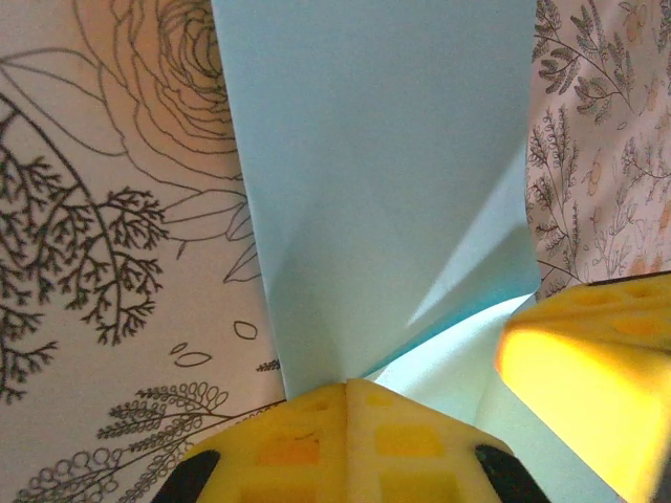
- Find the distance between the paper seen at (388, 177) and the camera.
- 3.6 inches.
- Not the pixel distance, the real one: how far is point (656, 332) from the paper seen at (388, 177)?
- 2.6 inches.
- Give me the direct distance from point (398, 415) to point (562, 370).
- 1.7 inches.
